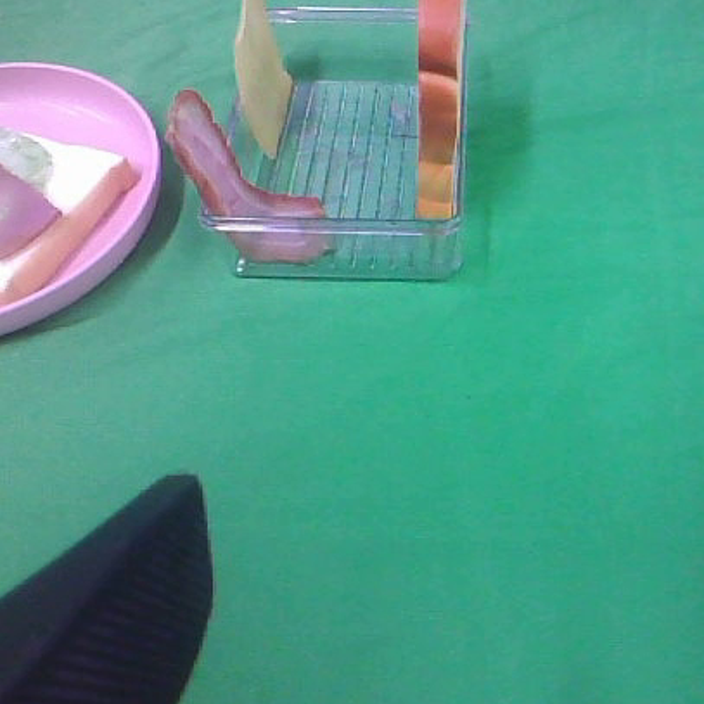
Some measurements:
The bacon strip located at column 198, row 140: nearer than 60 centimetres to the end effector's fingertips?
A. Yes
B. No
A. Yes
